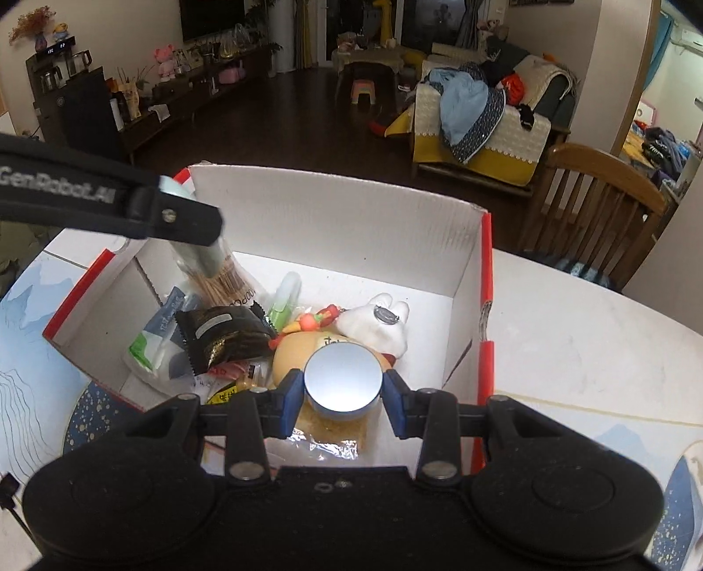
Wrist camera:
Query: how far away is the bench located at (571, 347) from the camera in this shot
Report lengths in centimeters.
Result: About 28.1 centimeters.
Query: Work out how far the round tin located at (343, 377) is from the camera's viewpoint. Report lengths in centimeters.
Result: About 14.4 centimeters.
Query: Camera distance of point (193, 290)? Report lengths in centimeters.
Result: About 24.7 centimeters.
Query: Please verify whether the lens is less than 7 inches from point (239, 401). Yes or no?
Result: Yes.
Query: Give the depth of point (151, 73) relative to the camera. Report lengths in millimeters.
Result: About 2017 millimeters.
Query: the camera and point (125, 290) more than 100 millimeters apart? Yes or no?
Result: Yes.
